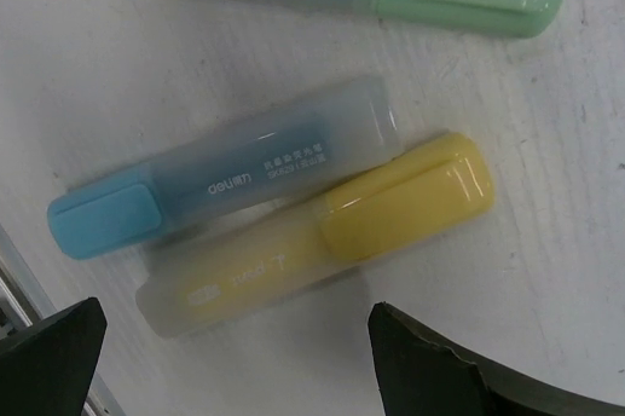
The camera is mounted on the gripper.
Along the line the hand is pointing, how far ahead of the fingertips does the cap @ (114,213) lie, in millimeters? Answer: 23
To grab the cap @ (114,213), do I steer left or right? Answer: left
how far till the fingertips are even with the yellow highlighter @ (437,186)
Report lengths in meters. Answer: 0.01
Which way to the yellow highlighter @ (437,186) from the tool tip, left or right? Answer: right
